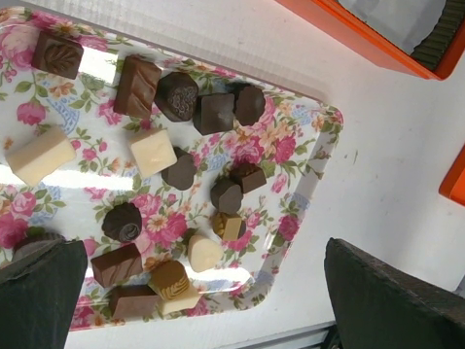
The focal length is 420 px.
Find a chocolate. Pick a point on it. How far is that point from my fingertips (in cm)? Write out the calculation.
Where the fingertips would meet: at (200, 243), depth ≈ 14.9 cm
Chocolate: at (177, 89), depth ≈ 27.4 cm
Ahead = object depth − fingertip depth = 27.4 − 14.9 = 12.5 cm
Right of the fingertips ≈ -1.6 cm
Down from the fingertips ≈ -8.4 cm
Distance = √(ahead² + right² + down²) = √(12.5² + (-1.6)² + (-8.4)²) = 15.1 cm
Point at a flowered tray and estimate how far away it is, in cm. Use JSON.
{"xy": [19, 99], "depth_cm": 23.9}
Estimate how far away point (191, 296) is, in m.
0.363
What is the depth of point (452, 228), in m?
0.661
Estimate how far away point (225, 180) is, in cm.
34.5
